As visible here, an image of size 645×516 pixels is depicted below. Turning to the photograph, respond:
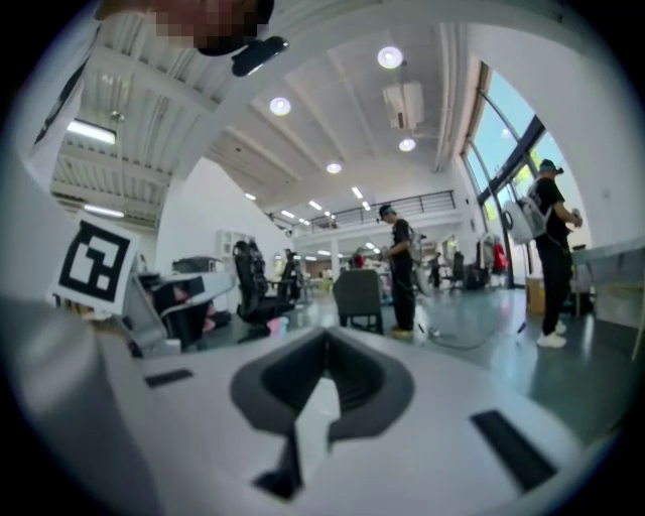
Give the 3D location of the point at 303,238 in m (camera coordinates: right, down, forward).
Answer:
(-1.139, -0.737, 6.975)

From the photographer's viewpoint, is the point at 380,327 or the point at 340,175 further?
the point at 340,175

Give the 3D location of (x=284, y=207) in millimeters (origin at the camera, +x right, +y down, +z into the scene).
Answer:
(-2249, -2429, 7468)

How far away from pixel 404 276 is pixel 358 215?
5.174m

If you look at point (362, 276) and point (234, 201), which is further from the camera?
point (234, 201)

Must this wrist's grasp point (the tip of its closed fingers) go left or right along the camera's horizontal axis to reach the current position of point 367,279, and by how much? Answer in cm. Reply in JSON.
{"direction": "right", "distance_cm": 32.0}

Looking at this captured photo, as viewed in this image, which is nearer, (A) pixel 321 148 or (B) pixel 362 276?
(B) pixel 362 276

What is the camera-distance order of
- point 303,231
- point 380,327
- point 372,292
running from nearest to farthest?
point 372,292 < point 380,327 < point 303,231

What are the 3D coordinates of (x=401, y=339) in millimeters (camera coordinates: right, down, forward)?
(796, 926, 1431)

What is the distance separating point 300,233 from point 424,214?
18.317 feet

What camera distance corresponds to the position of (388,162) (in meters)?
5.318

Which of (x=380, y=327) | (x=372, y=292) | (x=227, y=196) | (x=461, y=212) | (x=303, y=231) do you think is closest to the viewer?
(x=372, y=292)

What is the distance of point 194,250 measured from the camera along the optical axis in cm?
246.5

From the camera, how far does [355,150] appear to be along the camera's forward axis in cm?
544.7

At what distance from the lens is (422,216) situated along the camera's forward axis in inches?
185.19

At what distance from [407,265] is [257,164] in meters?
7.088

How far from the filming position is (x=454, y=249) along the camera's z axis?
4.810m

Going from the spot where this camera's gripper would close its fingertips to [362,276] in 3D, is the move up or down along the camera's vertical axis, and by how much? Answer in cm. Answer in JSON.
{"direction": "down", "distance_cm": 12.8}

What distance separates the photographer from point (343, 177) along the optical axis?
620.7 centimetres

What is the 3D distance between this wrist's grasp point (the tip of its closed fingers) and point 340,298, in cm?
118.0

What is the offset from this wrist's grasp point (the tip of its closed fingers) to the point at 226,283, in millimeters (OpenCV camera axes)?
(-116, -17, 54)

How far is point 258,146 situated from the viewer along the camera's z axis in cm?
487.6

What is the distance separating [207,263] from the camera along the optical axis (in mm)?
1802

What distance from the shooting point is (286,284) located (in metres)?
1.717

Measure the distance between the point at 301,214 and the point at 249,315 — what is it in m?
6.986

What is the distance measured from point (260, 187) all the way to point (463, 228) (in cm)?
923.0

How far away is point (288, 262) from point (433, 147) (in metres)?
6.455
